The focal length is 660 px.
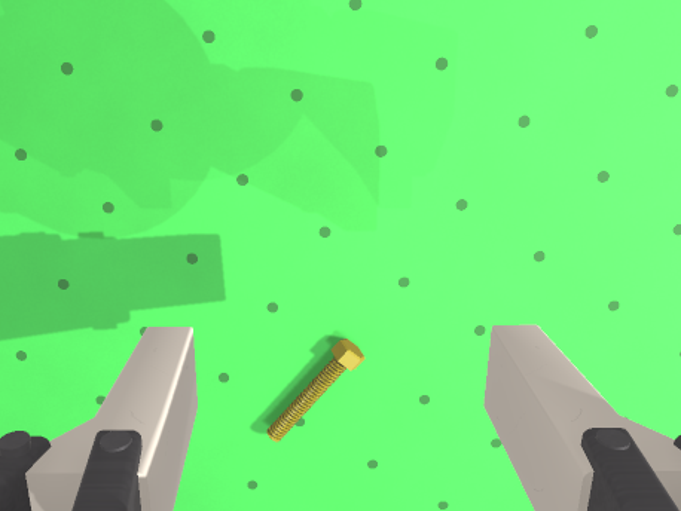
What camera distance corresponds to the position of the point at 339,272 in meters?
0.214

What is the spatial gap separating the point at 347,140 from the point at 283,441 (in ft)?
0.356

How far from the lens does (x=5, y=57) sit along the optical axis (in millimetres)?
187

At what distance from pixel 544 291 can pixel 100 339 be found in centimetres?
14.9

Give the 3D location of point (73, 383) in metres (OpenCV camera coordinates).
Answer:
(-0.092, 0.045, 0.221)

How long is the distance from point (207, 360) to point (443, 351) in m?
0.080

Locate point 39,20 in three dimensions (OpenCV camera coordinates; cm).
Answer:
(-8.8, -6.9, 18.5)

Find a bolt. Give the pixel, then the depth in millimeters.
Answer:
(317,386), 219 millimeters

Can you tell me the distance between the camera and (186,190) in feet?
0.666

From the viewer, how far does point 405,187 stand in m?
0.207

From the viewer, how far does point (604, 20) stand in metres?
0.195

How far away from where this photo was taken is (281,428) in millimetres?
223

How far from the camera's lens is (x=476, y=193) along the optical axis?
0.686ft

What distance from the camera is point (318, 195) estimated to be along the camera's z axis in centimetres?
20.6
